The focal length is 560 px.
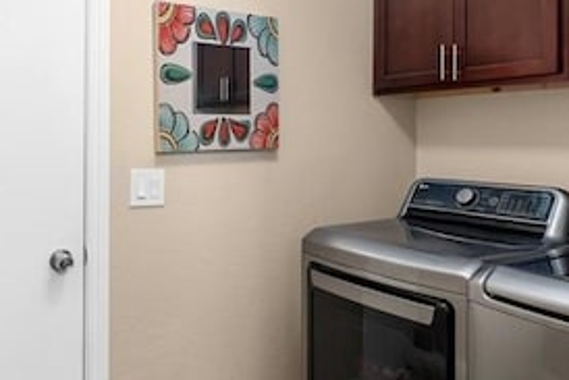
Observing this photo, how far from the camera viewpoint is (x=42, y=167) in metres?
1.70

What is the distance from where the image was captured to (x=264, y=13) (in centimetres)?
218

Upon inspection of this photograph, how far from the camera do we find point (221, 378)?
218cm

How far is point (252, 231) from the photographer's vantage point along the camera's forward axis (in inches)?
87.2

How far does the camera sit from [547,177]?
88.4 inches

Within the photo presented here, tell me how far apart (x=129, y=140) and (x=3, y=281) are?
0.59 metres

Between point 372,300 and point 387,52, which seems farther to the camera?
point 387,52

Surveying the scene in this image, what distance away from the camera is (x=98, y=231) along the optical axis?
5.95 ft

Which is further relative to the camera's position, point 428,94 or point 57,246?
point 428,94

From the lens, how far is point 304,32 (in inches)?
90.8

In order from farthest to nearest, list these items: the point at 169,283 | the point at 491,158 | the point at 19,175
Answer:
1. the point at 491,158
2. the point at 169,283
3. the point at 19,175

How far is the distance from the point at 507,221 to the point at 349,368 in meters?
0.75

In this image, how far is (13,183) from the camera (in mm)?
1655

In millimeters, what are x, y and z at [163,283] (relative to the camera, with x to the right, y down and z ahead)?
(-434, 327, 1991)

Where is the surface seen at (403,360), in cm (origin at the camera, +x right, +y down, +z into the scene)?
(34, 49, 168)

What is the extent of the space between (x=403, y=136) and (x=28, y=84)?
1.71 metres

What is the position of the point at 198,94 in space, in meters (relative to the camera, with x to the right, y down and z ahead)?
(-0.31, -0.35, 1.99)

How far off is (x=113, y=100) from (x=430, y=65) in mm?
1256

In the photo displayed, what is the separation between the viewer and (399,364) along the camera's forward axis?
1694 millimetres

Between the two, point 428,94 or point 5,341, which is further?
point 428,94

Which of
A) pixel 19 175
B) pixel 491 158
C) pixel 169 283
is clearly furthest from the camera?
pixel 491 158

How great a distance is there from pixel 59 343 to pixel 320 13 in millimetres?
1617

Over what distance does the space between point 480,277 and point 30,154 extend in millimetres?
1336
